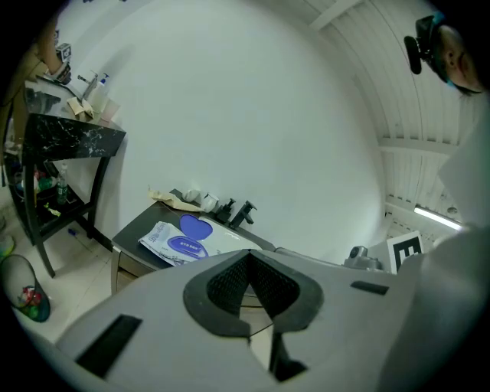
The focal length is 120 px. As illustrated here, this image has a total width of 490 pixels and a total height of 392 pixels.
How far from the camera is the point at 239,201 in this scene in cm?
69.1

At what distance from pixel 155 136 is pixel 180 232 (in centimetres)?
52.1

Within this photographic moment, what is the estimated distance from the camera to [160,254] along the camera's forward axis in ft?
0.653

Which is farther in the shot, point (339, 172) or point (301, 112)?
point (339, 172)

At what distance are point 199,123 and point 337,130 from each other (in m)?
1.042

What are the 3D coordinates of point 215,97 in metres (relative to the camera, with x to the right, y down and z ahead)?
(-0.164, -0.519, 0.497)

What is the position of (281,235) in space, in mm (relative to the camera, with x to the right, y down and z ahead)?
(274, 324, 859)

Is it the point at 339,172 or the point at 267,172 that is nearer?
the point at 267,172

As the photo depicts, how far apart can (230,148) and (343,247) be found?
2003 millimetres

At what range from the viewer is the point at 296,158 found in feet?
2.351

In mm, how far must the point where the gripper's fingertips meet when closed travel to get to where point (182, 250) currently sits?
221

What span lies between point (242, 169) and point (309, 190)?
1.736 feet

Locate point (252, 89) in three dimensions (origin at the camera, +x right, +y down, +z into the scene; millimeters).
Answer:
(34, -608, 531)

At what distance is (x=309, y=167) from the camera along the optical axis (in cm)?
76.4

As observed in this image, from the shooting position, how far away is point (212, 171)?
604mm

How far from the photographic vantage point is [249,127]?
0.593 metres

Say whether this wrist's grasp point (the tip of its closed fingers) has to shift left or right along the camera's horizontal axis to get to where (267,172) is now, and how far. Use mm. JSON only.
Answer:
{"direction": "right", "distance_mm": 121}

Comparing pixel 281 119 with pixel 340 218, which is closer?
pixel 281 119

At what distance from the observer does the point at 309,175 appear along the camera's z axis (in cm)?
77.9

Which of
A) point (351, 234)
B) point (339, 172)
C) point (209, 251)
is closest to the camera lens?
point (209, 251)

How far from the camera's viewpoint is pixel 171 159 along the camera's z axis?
0.524 metres

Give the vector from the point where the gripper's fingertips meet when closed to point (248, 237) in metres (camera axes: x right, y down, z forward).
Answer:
(0.005, 0.221, 0.592)

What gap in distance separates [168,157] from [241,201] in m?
0.475

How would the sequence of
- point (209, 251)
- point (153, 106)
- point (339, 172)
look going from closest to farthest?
point (209, 251) → point (153, 106) → point (339, 172)

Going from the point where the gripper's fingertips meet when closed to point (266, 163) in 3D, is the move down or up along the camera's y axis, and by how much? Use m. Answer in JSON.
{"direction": "up", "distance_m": 0.239}

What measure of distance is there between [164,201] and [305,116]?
0.949m

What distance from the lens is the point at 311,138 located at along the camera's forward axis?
70.7 cm
